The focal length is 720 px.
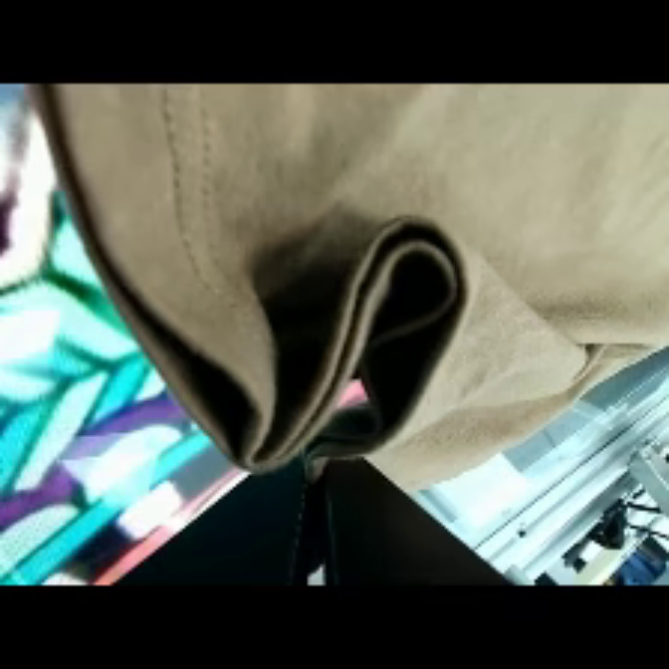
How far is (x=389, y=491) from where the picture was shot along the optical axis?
12.9 cm

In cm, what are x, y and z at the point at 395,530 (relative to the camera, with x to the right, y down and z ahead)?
(1.3, 2.9, 11.4)

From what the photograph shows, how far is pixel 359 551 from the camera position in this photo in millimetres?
110

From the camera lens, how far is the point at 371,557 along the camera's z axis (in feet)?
0.351

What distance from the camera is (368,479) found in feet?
0.440

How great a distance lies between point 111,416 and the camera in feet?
0.539

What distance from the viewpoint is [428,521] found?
4.66 inches

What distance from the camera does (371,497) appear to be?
12.6cm

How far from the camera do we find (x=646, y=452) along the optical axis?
0.514 meters

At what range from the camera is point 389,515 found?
0.119 meters
